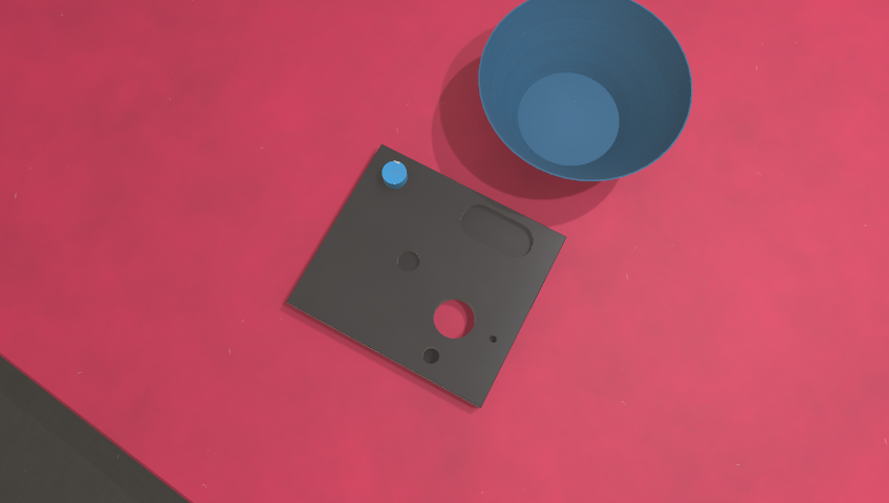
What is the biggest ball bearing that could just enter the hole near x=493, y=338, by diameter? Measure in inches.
0.2 inches.

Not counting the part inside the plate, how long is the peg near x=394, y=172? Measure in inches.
0.3 inches.

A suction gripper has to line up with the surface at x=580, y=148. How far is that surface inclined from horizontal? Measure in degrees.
0 degrees.

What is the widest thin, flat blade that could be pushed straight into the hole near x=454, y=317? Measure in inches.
1.0 inches.

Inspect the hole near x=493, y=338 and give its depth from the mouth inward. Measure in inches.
0.3 inches.

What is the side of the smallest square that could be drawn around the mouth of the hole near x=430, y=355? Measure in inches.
0.4 inches.

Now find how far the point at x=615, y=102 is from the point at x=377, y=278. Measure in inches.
8.1 inches.

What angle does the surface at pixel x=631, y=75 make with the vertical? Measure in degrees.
32 degrees.

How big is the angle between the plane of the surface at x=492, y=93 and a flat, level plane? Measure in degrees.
61 degrees.

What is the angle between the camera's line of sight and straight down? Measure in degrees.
14 degrees.

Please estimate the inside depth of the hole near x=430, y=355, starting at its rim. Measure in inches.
0.4 inches.

